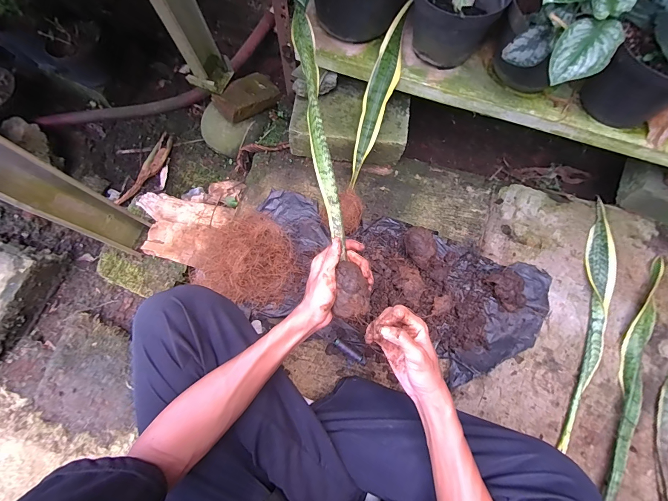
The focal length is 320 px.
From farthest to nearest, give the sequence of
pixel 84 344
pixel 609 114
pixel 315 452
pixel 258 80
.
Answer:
pixel 258 80
pixel 84 344
pixel 609 114
pixel 315 452

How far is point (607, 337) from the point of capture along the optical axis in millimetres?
633

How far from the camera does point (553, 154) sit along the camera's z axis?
878 mm

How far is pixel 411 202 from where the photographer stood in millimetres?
724

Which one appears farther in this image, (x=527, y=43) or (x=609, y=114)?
(x=609, y=114)

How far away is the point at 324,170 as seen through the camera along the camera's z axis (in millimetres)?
451

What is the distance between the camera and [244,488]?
42.7cm

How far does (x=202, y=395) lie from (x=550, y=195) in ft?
2.67

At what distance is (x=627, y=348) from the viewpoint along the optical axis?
0.61m

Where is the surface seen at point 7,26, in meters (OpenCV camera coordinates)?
(-0.859, -0.589, 0.833)

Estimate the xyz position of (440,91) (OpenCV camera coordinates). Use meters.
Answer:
(0.214, -0.320, 0.640)

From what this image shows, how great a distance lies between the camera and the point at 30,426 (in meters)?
0.63

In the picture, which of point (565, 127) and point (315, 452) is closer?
point (315, 452)

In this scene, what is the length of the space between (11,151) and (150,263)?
30.6 cm

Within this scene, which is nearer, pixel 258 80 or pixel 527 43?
pixel 527 43

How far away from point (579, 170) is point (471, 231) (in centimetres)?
42.9

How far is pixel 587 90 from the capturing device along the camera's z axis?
60.3cm

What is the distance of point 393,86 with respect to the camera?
63.8cm

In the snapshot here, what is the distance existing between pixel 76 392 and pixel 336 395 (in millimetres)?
545

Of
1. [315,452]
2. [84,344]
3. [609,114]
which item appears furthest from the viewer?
[84,344]

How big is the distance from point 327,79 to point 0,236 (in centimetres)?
86.0

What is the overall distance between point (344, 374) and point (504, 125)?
2.628 ft

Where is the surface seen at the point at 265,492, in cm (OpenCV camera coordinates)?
(-9.4, 33.2, 43.5)
